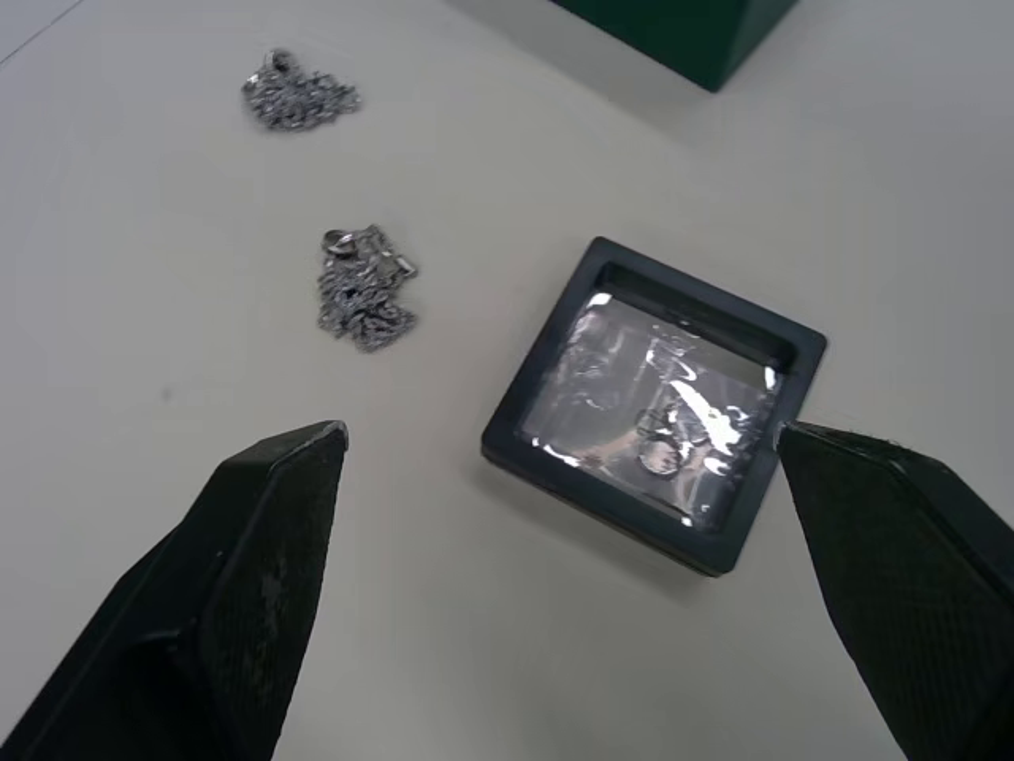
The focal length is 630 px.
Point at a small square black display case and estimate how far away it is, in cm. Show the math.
Location: (737, 325)
Edge pixels: (599, 519), (715, 286)
Size in the image = √((715 − 599)² + (519 − 286)²) = 260 px
Actual size ≈ 7.1 cm
Distance = focal length × actual size / size in the image = 630 × 7.1 / 260 = 17.2 cm
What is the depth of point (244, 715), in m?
0.06
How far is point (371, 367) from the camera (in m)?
0.18
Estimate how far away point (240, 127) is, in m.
0.22
